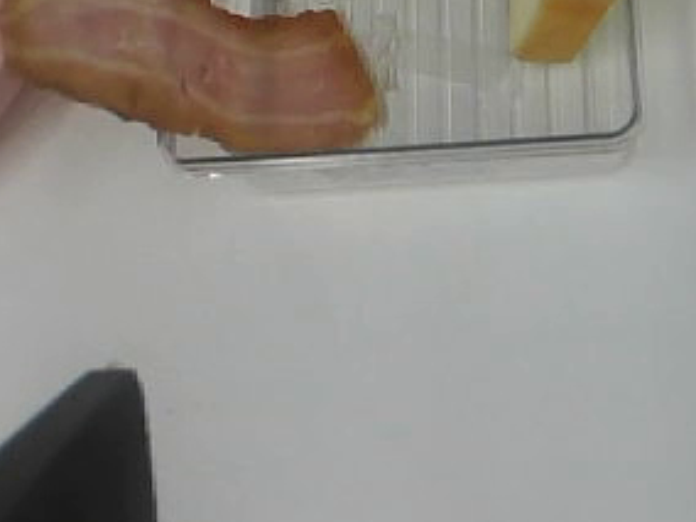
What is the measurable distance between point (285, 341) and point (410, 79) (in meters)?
0.089

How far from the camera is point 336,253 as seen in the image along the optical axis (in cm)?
37.6

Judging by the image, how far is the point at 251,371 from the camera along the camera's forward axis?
1.233ft

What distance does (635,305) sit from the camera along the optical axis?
13.80 inches

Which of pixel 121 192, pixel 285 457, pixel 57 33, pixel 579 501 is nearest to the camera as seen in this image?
pixel 57 33

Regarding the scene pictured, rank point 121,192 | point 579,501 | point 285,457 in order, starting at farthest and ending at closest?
point 121,192 → point 285,457 → point 579,501

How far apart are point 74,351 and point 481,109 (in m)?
0.145

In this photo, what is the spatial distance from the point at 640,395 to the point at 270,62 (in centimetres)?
14.7

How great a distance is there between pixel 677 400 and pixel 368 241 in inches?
4.01

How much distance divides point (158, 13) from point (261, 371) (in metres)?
0.111

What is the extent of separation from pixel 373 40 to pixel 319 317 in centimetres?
8.9

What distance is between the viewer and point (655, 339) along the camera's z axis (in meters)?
0.347

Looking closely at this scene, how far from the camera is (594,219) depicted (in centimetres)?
35.8

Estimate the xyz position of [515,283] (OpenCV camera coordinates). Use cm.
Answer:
(4.9, 0.7, 36.1)

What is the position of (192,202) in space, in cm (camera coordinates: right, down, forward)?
(-4.9, -1.9, 39.1)

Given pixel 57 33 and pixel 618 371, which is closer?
pixel 57 33

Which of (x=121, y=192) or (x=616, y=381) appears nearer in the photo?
(x=616, y=381)

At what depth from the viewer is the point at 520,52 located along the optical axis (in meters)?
0.352

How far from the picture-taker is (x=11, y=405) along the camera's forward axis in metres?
0.393

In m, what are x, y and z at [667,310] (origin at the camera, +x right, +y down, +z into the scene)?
(0.091, 0.014, 0.348)

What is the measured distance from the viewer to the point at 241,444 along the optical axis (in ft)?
1.220

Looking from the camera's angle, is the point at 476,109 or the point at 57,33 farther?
the point at 476,109

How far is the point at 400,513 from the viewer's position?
356mm
